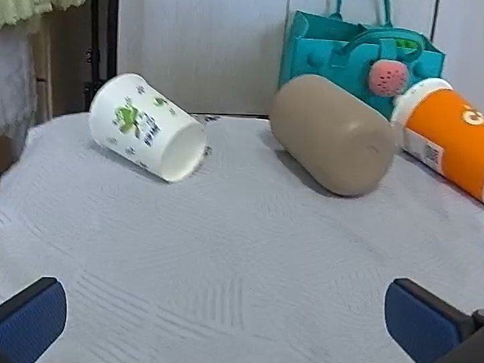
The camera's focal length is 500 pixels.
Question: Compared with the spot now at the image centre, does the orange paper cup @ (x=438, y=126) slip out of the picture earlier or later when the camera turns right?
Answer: later

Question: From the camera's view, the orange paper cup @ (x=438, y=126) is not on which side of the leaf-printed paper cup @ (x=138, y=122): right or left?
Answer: left

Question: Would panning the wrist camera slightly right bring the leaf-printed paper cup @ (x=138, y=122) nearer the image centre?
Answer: no

